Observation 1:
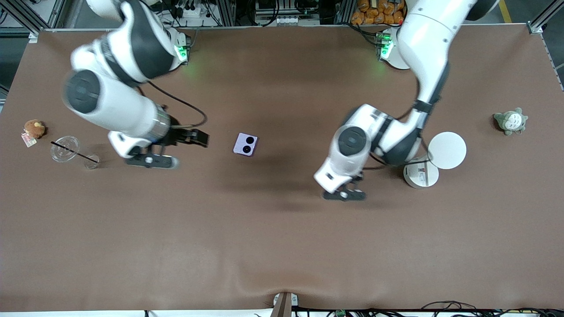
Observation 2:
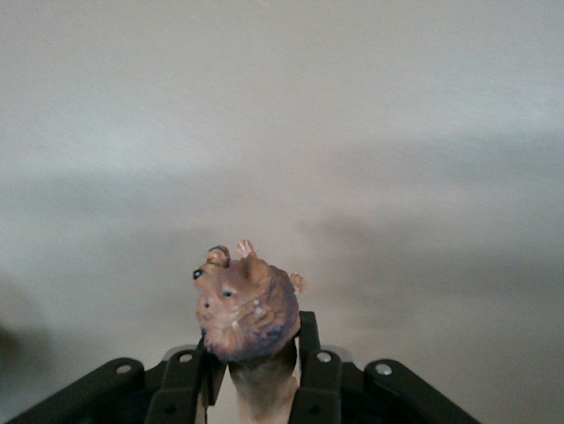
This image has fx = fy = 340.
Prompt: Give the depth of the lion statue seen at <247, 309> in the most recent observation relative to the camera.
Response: 10.3 cm

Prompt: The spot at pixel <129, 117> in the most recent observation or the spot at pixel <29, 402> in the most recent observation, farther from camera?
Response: the spot at pixel <29, 402> in the most recent observation

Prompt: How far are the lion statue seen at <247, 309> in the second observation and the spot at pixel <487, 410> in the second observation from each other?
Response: 26.6 cm

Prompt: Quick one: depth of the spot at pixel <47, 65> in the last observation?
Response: 24.5 cm

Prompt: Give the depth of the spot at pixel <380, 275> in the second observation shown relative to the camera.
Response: 25.4 cm

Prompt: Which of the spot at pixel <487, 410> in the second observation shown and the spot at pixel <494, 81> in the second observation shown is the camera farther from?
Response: the spot at pixel <487, 410> in the second observation shown

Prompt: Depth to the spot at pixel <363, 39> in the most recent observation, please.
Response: 22.5 cm

